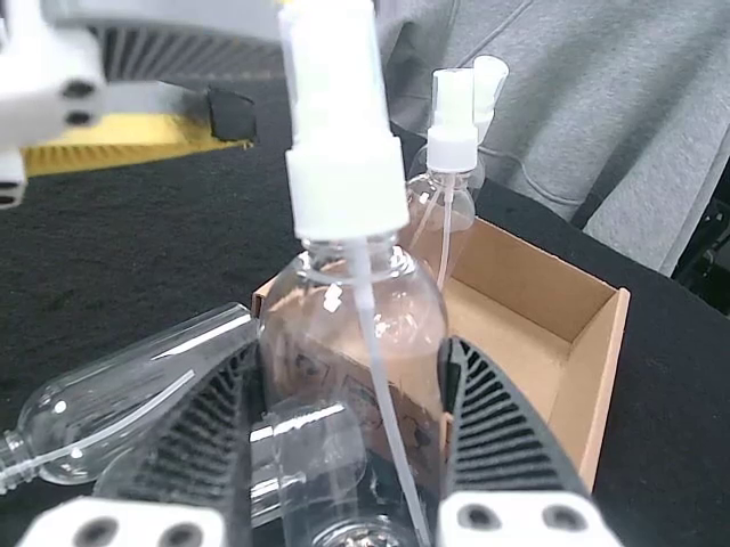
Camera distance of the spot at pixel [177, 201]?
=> 34.4 cm
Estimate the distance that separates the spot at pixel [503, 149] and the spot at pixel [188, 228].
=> 44.0 cm
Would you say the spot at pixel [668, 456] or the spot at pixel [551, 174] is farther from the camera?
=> the spot at pixel [551, 174]
